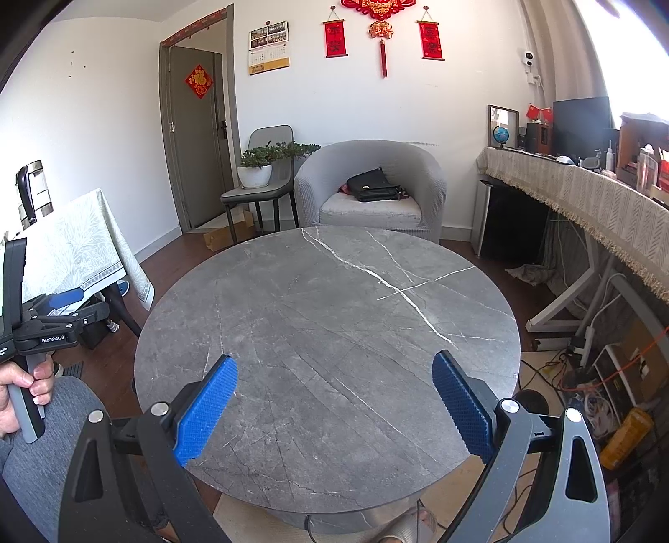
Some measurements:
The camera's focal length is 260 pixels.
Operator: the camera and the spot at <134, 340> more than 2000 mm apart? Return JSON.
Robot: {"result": false}
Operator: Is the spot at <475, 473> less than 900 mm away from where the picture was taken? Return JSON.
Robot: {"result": true}
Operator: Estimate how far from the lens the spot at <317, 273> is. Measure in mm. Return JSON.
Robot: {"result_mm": 365}
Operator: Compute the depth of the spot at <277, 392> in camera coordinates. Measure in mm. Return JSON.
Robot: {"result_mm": 199}
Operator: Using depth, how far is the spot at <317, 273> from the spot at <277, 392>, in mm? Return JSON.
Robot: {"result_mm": 198}
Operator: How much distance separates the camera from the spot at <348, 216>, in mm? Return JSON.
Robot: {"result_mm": 1151}
